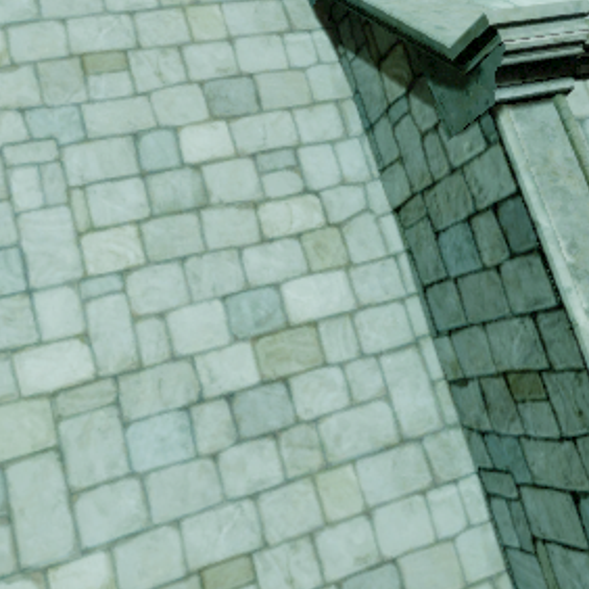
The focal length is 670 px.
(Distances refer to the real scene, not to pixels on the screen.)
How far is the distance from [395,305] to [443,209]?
3.06ft

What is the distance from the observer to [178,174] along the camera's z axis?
4.81 metres

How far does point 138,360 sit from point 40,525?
1125 millimetres

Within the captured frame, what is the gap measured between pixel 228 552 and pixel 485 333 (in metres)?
2.15

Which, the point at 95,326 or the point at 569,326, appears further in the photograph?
the point at 95,326

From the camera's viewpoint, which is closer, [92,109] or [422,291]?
[92,109]

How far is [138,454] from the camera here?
14.5ft

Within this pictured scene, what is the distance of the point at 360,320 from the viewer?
5.03m

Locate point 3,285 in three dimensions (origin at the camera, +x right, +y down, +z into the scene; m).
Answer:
(-1.93, -0.08, 4.33)

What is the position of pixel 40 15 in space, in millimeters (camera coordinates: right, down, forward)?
(-1919, -2108, 4695)

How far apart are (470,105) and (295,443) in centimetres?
250

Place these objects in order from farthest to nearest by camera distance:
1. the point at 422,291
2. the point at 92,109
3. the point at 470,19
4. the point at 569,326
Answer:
the point at 422,291
the point at 92,109
the point at 470,19
the point at 569,326

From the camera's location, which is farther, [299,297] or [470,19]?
[299,297]

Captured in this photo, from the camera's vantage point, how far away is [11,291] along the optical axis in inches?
171

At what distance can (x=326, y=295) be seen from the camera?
4.99 m

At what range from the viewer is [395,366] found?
506 cm

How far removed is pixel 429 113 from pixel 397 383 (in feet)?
6.39

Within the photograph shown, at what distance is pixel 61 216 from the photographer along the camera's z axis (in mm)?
4507

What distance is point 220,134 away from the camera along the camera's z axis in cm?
496

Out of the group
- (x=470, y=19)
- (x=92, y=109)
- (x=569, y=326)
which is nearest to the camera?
(x=569, y=326)

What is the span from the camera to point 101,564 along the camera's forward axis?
4262mm

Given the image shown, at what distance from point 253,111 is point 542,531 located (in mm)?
3453

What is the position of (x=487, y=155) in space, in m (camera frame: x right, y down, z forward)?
(1.13, -0.84, 3.94)
